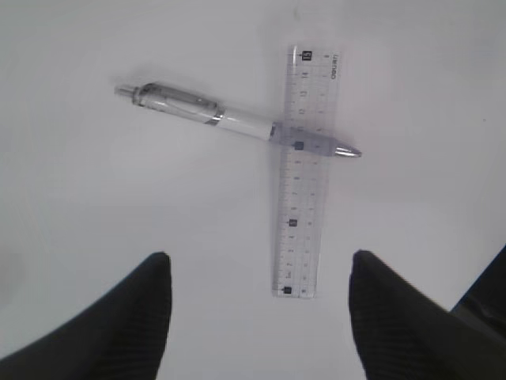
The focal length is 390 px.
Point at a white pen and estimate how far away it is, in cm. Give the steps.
Pixel: (156, 96)
Edges: (119, 86), (361, 154)
Size in pixels = √((361 - 119)² + (154 - 86)²) = 251 px
Actual size ≈ 14.9 cm
Distance = focal length × actual size / size in pixels = 390 × 14.9 / 251 = 23.2 cm
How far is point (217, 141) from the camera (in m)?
0.24
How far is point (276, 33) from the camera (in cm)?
22.1
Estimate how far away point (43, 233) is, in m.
0.26
